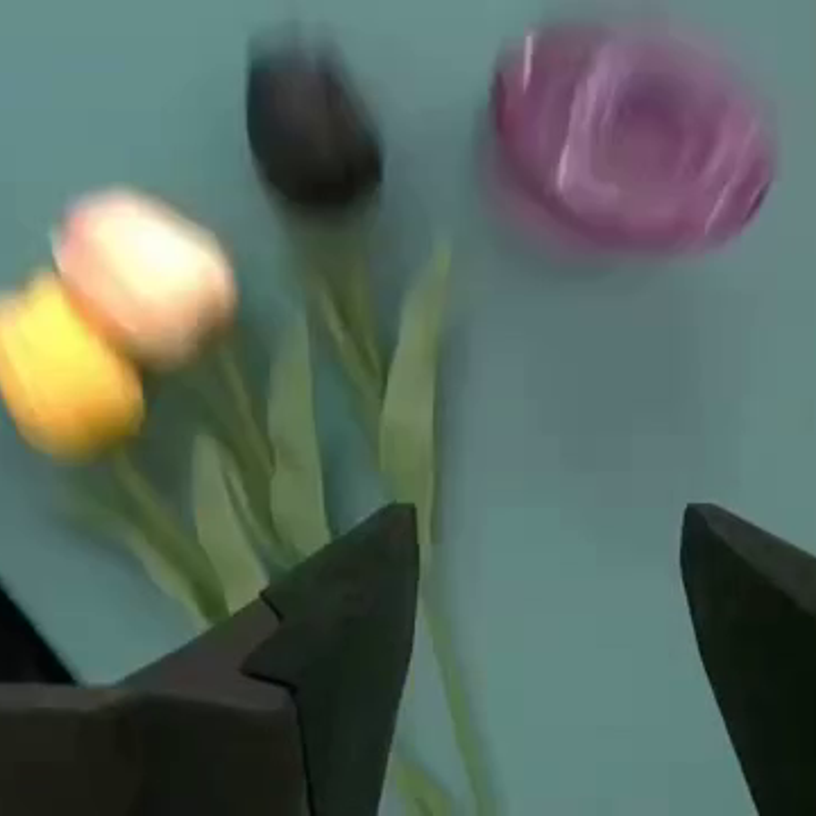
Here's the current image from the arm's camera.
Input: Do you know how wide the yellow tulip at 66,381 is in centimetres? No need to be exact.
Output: 3
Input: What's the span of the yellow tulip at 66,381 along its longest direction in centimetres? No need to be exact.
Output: 5
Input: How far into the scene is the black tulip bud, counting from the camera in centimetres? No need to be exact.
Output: 20
